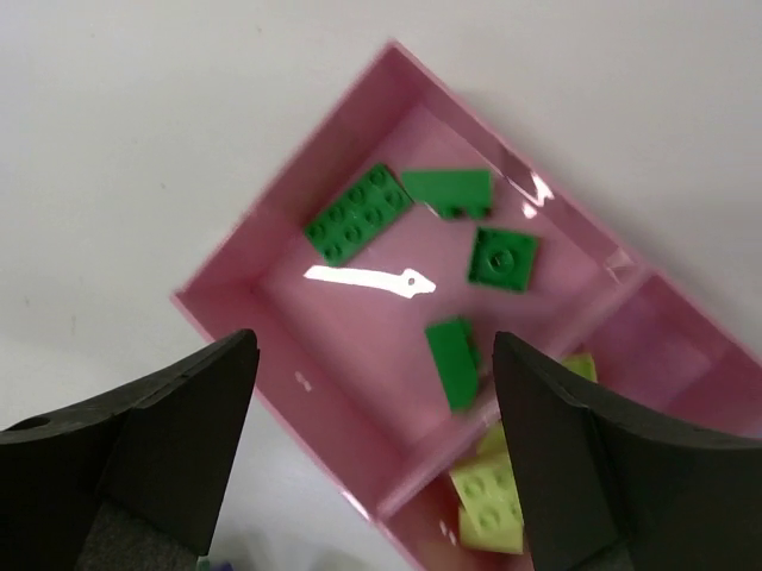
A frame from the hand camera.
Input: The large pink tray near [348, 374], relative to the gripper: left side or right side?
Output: left
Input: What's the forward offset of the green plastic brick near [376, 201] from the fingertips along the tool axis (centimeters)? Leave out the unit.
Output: 12.9
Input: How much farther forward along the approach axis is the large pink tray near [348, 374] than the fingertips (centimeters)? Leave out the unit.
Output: 6.0
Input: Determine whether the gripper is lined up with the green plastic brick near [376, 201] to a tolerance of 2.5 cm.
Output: No
